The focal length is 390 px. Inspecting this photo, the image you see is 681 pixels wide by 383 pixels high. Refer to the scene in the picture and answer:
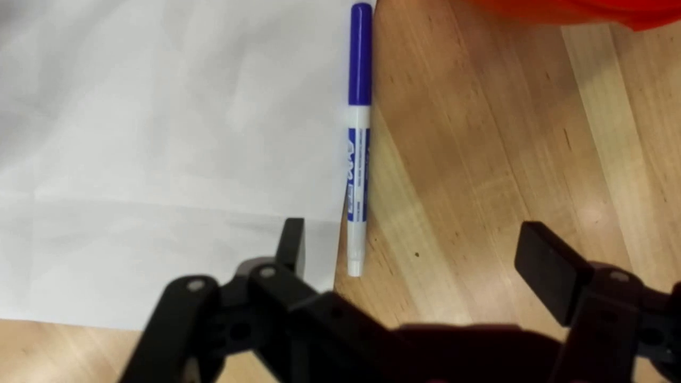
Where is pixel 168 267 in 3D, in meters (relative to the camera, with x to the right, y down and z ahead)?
(-0.092, 0.040, 0.207)

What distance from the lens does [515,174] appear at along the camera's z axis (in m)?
0.224

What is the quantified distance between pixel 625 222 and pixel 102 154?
0.978 feet

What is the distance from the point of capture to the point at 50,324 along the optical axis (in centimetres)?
20.6

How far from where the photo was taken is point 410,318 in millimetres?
235

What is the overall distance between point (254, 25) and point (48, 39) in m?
0.093

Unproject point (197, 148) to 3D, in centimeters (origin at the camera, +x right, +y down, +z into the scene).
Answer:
(-7.3, -2.3, 19.7)

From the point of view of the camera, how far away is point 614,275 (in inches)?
4.55

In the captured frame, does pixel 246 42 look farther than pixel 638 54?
No

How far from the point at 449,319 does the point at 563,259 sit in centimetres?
12.4

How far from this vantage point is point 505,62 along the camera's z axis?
0.686ft

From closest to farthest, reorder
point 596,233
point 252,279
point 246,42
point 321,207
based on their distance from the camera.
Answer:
point 252,279 < point 246,42 < point 321,207 < point 596,233

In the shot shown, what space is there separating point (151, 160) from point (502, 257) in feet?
0.665

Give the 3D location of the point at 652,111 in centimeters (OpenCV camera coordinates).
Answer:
(18.0, -4.7, 22.7)

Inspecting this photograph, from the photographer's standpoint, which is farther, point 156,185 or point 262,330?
point 156,185

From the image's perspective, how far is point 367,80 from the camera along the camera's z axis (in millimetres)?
193

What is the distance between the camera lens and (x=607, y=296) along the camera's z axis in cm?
10.0

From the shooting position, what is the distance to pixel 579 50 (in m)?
0.213

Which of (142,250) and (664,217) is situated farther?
(664,217)

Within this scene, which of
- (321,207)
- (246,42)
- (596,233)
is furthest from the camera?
(596,233)

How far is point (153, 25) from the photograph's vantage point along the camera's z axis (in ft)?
0.599

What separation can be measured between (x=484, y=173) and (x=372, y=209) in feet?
0.219

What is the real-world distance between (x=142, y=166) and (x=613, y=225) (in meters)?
0.272
